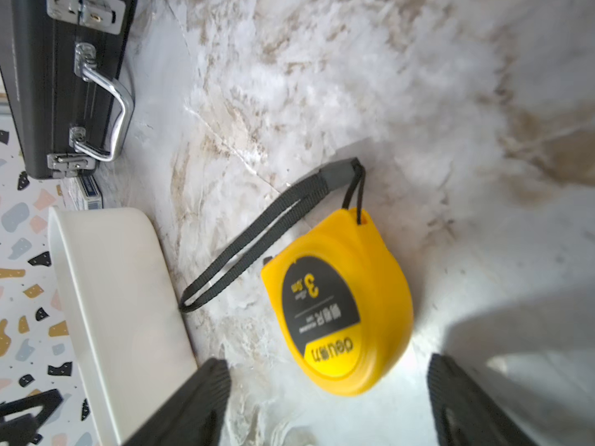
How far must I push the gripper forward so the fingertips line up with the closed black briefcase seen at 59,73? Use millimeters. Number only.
187
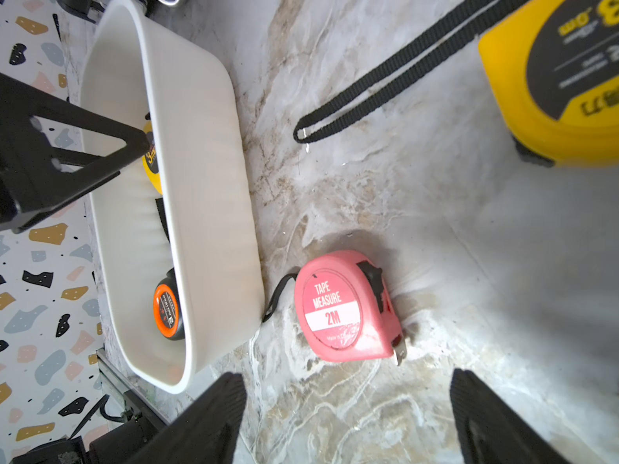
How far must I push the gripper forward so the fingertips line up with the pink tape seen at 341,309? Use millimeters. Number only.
49
